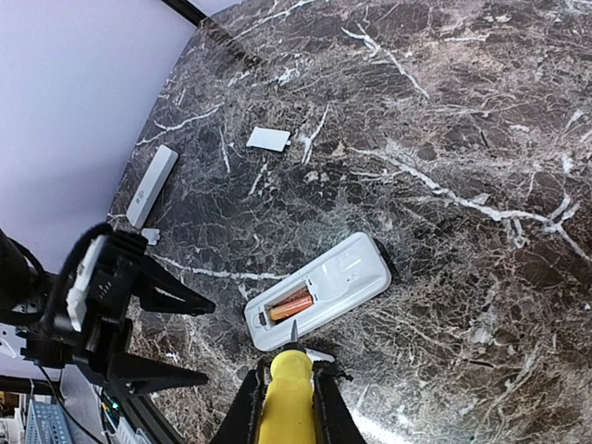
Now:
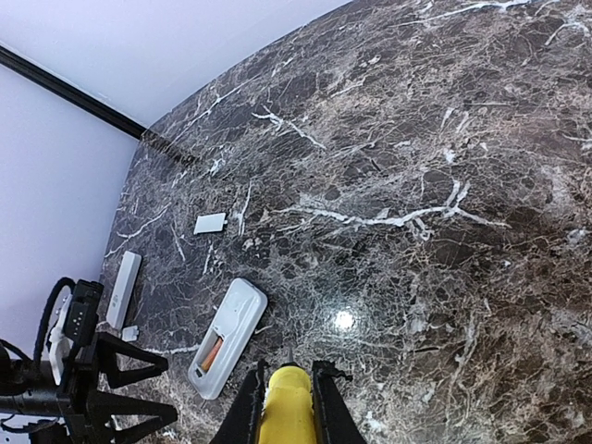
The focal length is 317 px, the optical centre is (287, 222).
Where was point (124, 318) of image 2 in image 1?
[146, 218]
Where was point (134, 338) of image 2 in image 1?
[154, 242]
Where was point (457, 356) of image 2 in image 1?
[508, 381]
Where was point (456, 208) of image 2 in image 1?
[559, 226]
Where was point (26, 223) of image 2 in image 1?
[56, 99]
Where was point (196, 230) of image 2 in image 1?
[250, 142]
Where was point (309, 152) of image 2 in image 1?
[407, 94]
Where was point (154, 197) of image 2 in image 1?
[205, 92]
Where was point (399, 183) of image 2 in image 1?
[506, 171]
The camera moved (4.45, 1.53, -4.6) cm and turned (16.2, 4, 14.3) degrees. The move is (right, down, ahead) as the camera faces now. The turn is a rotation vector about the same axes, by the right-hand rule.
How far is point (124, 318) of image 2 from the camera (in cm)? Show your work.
In image 1: (146, 218)
Lens distortion: too large to triangulate
Estimated depth ≈ 47.9 cm
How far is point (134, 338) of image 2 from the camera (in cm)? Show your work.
In image 1: (154, 242)
Lens distortion: too large to triangulate
Estimated depth ≈ 44.0 cm
